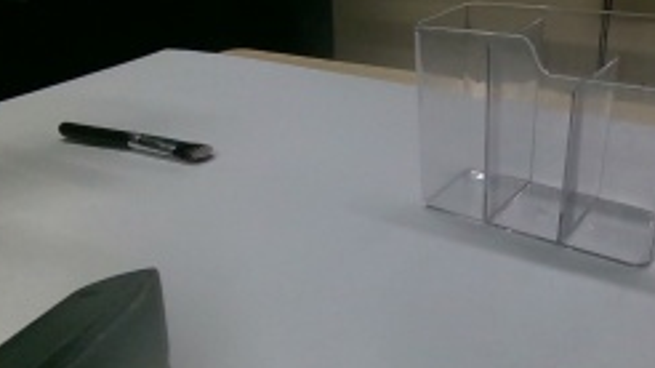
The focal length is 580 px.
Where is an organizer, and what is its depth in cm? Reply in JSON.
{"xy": [560, 86], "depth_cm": 24.8}
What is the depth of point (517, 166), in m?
0.282
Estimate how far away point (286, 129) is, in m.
0.446
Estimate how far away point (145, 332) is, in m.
0.080
